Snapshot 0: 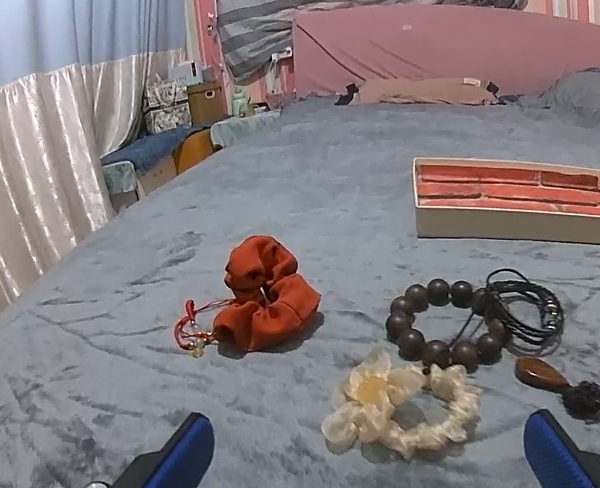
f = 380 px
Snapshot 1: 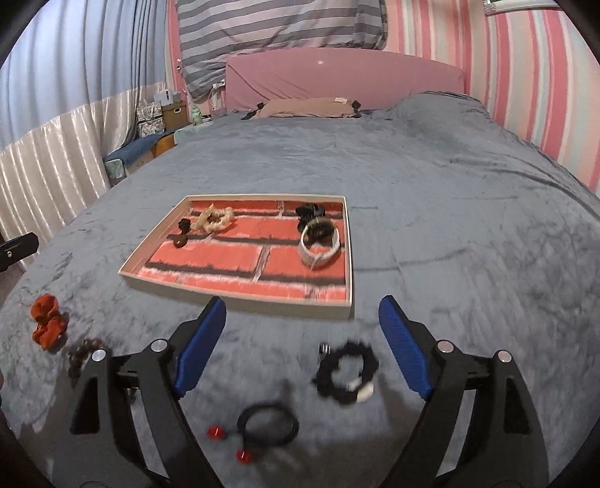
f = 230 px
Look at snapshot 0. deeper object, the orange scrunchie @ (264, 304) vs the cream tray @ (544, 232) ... The cream tray
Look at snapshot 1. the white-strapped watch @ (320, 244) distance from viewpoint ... 36 centimetres
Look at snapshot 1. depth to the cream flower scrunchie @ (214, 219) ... 41 centimetres
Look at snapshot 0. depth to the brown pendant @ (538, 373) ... 19 centimetres
